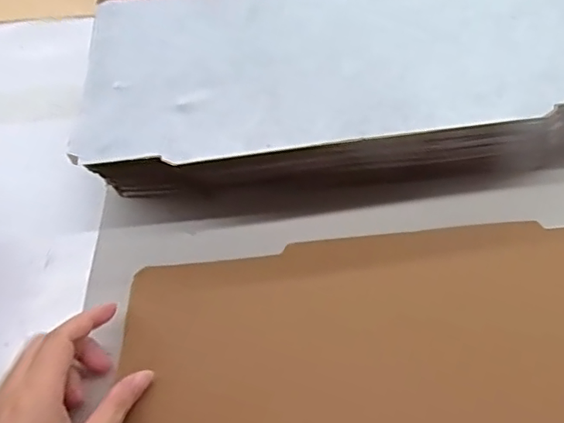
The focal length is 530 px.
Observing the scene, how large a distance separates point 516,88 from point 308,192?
0.184 metres

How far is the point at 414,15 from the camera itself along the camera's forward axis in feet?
1.355

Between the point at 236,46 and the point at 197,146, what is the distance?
3.89 inches

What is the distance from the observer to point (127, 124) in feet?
1.455

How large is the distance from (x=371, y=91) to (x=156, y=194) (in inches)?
7.86

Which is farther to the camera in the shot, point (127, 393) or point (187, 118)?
point (187, 118)

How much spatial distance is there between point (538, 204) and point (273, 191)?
213mm

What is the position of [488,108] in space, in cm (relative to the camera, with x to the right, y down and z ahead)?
(15.5, -7.8, 37.0)

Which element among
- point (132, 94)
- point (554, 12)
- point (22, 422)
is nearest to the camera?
point (22, 422)

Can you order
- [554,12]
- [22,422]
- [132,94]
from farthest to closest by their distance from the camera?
[132,94]
[554,12]
[22,422]

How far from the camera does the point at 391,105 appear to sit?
15.31 inches

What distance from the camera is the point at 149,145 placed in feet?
1.409

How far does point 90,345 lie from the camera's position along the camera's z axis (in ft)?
1.325

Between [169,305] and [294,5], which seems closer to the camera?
[169,305]

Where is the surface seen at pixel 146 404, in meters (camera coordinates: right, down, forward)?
(-0.084, 0.128, 0.396)

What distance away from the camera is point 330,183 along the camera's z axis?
42.3cm

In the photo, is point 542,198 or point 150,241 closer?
point 542,198

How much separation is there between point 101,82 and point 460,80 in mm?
285

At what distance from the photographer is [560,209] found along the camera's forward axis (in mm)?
378

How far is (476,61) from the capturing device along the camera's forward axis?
384 mm

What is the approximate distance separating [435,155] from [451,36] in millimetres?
99

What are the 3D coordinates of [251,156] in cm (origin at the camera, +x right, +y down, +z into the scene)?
(-1.9, -4.1, 39.9)

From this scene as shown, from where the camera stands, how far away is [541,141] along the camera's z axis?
373 millimetres
